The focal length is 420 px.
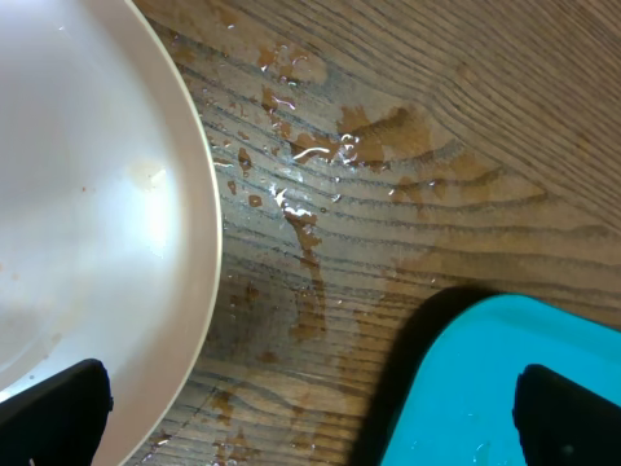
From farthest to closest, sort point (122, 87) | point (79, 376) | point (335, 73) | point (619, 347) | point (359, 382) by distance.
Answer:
point (619, 347), point (359, 382), point (335, 73), point (122, 87), point (79, 376)

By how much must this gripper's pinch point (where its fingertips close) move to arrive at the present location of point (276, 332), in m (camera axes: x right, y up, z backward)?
(-0.013, -0.006, -0.074)

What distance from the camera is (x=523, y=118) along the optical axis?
0.20 meters

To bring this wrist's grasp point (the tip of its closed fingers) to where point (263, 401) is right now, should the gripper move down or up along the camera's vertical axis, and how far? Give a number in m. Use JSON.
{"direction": "down", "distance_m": 0.035}

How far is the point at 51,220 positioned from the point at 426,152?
14.6cm

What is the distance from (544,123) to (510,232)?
56mm

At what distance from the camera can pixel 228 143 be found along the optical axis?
0.15 m

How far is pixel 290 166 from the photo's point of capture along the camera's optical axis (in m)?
0.16

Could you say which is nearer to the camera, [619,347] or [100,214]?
[100,214]

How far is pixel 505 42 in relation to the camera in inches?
7.54

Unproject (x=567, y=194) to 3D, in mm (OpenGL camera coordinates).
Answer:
(135, 20, -218)

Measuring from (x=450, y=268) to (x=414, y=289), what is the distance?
2.1 centimetres

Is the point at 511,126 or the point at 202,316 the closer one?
the point at 202,316

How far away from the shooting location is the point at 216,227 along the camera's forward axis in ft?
0.42

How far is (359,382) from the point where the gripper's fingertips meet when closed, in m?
0.10

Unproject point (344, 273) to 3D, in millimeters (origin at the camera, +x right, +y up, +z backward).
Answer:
(14, -17, -177)

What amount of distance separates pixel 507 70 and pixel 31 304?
8.46 inches

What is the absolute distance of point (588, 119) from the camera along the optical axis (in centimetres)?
21.7

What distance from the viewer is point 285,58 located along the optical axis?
6.16 inches

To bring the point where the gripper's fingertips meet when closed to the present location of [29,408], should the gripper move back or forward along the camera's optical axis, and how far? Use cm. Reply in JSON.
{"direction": "back", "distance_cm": 2.5}

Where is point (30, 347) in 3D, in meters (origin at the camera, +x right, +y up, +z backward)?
(-0.091, -0.037, -0.135)

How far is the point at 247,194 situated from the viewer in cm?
15.8

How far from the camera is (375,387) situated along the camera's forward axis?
0.622ft

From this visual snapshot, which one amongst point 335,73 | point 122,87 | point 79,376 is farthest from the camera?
point 335,73

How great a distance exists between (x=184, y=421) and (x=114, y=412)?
0.03 m

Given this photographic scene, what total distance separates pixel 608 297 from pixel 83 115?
0.910 feet
